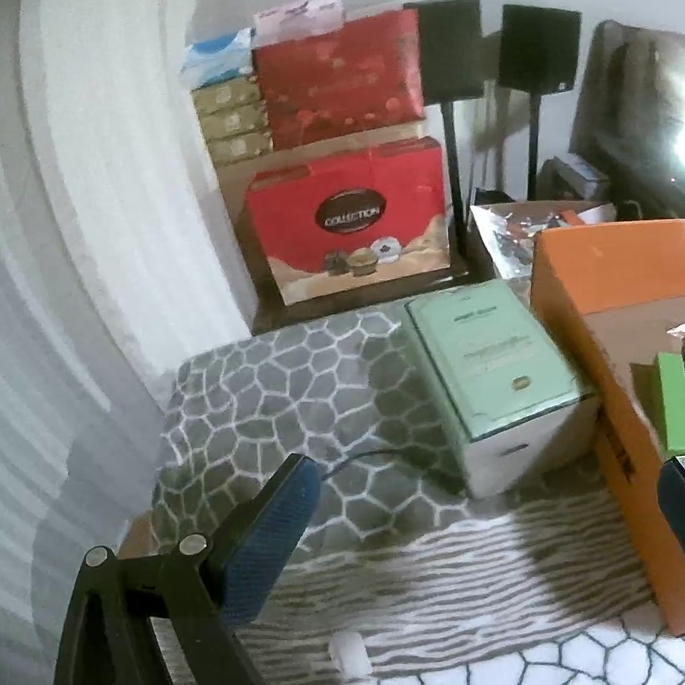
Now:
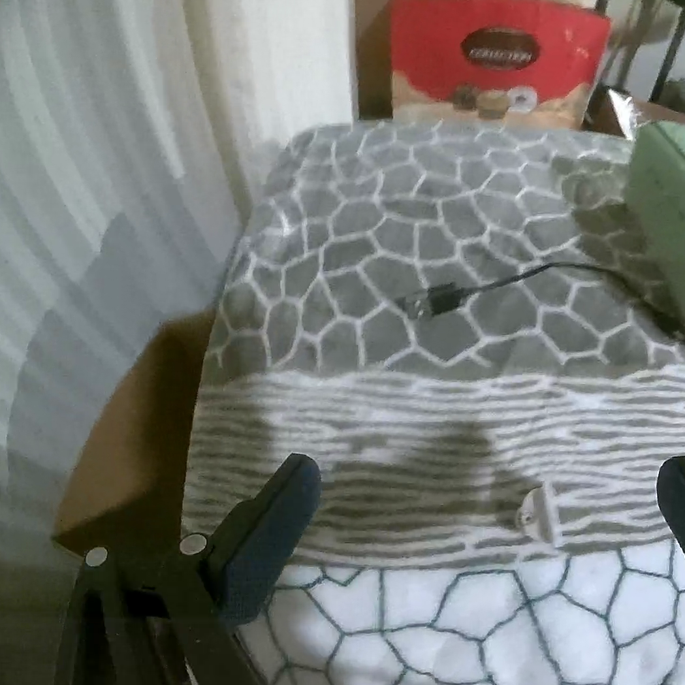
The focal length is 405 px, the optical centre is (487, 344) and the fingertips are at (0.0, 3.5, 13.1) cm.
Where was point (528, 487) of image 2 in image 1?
[342, 634]
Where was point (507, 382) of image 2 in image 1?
[323, 561]
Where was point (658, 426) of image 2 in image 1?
[445, 577]
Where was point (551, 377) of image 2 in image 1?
[354, 553]
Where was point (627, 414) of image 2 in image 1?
[415, 572]
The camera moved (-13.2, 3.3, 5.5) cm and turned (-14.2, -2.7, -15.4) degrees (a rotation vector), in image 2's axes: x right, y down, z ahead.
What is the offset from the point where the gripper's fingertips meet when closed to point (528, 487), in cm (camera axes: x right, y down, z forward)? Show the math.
Match in image 1: (342, 634)
Lens distortion: too large to triangulate
Estimated depth ≈ 16.9 cm
Right of the camera ≈ 1.8 cm
Down from the camera ≈ 6.3 cm
Offset = (right, down, depth) - fingertips = (1.8, 6.3, 16.9) - (0.0, 3.5, 13.1) = (1.8, 2.8, 3.8) cm
Is that point where the fingertips would close? no
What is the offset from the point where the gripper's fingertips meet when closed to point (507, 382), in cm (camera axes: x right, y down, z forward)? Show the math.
Match in image 1: (323, 561)
Lens distortion: too large to triangulate
Estimated depth ≈ 19.5 cm
Right of the camera = (x - centre x) × depth / focal length = (507 - 487) × 19.5 / 405 = 1.0 cm
Down from the camera = (y - centre y) × depth / focal length = (382 - 344) × 19.5 / 405 = 1.8 cm
Offset = (right, down, depth) - fingertips = (1.0, 1.8, 19.5) - (0.0, 3.5, 13.1) = (1.0, -1.7, 6.4) cm
Is that point where the fingertips would close? no
